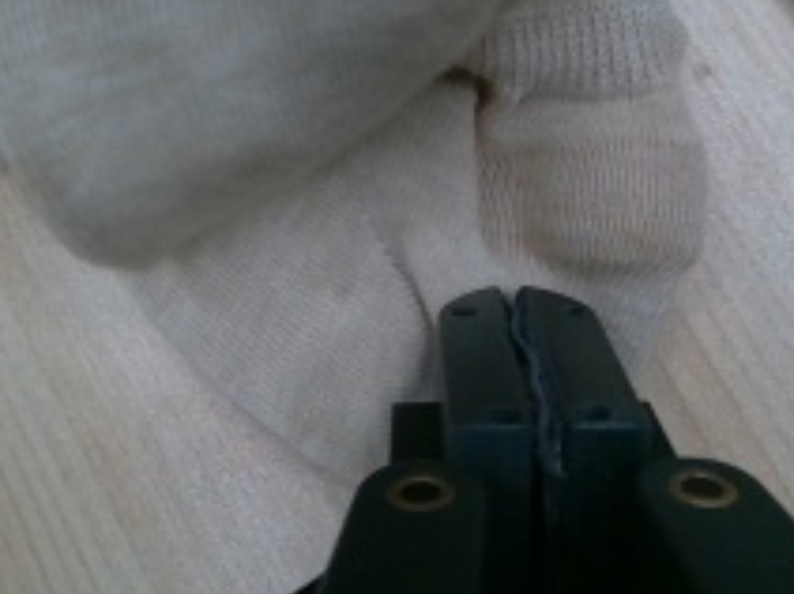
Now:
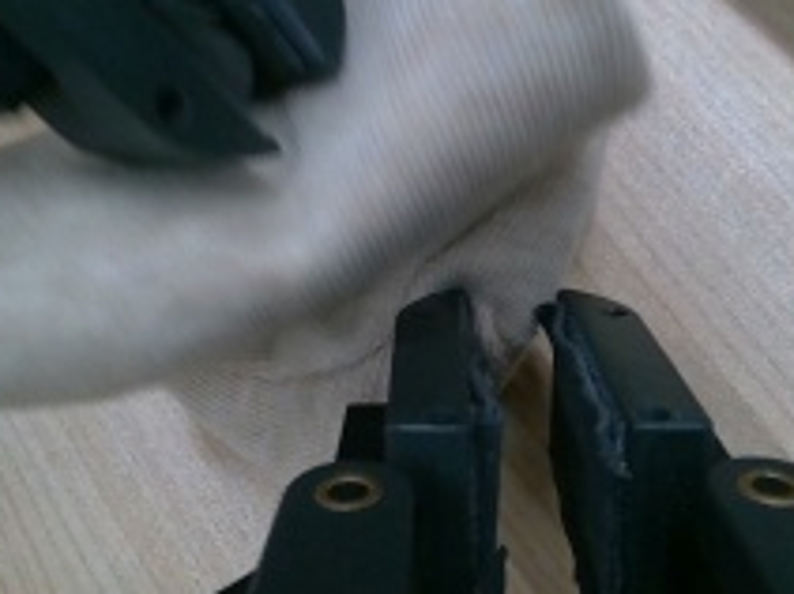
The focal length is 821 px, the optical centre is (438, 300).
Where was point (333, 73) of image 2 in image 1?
moved
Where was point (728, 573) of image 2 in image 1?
on the gripper
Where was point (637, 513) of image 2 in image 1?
on the gripper
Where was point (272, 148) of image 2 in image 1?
moved
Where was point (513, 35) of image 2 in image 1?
moved
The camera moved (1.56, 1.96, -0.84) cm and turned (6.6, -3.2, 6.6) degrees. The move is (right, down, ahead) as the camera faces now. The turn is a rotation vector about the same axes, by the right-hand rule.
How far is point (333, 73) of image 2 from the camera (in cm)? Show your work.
Match in image 1: it moved, so can't triangulate
Estimated depth ≈ 8.1 cm
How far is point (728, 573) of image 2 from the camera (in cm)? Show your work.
Match in image 1: it moves with the camera, so can't triangulate
Estimated depth ≈ 5.6 cm
